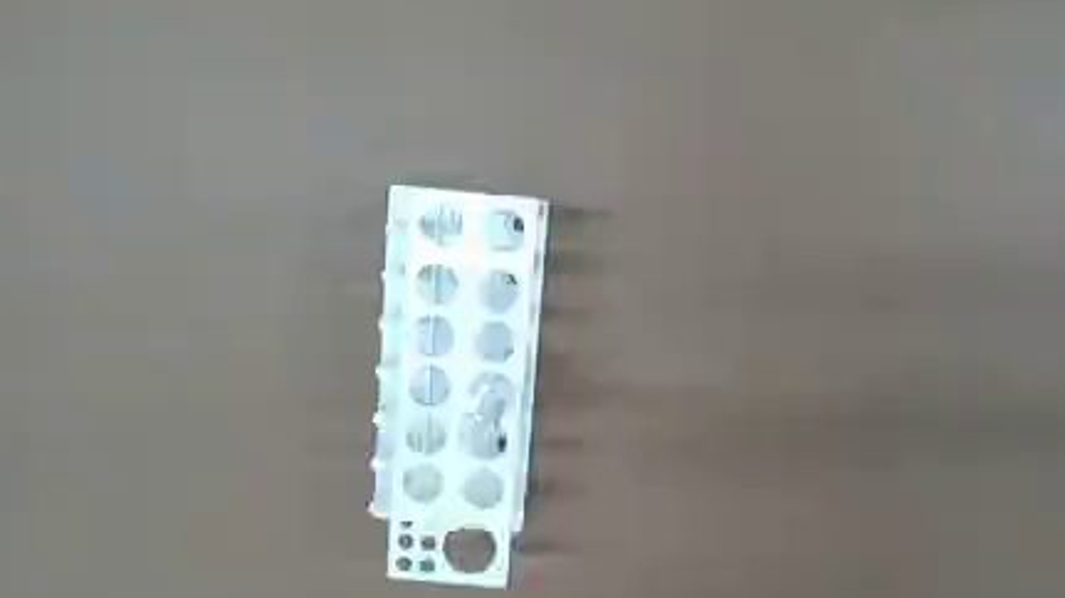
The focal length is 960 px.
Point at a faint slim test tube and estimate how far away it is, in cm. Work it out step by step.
Position in the image: (483, 413)
Edge pixels: (489, 381), (489, 455)
Apparent span = 455 - 381 = 74 px
True span ≈ 4.2 cm
Distance = focal length * true span / apparent span = 960 * 4.2 / 74 = 54.5 cm
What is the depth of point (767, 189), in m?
0.610
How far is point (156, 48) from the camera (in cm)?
58.8
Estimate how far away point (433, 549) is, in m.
0.543
